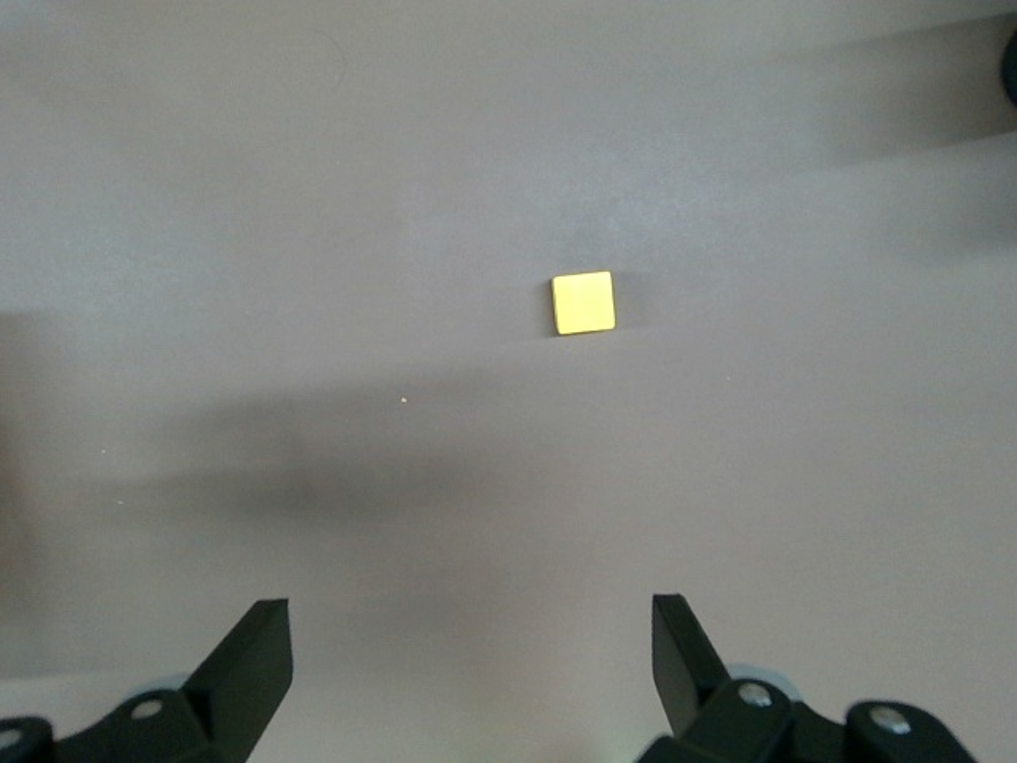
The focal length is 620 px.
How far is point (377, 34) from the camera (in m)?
0.54
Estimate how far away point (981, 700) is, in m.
0.62
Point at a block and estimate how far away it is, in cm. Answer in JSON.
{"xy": [582, 304], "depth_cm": 52.9}
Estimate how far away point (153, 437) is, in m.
0.61
